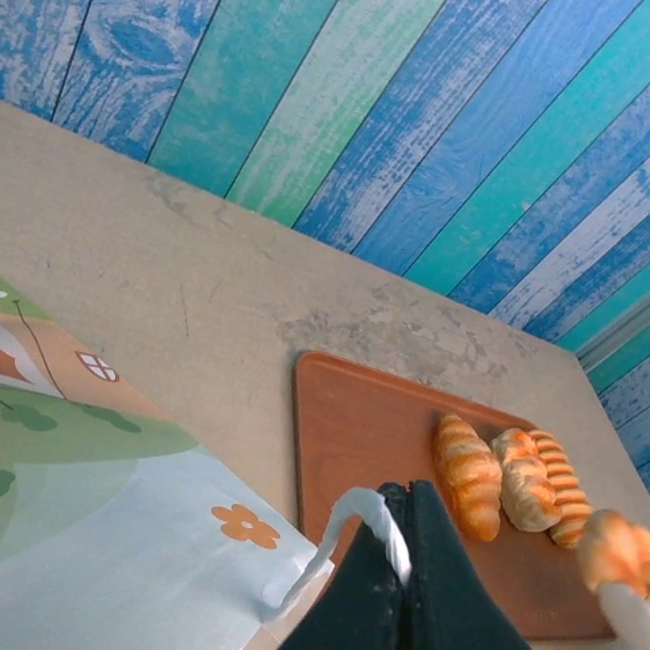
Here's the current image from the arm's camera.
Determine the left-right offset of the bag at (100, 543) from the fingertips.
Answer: 13.0 centimeters left, more or less.
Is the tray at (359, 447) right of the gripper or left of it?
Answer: Left!
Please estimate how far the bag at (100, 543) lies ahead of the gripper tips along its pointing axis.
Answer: About 8.7 centimeters along the axis.
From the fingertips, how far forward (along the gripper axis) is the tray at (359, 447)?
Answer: Still 32.2 centimeters.
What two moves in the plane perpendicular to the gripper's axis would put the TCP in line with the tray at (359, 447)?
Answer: Go 4.2 centimeters left and 25.6 centimeters down.
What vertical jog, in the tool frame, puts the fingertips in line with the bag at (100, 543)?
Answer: You'd move 11.3 centimeters down.
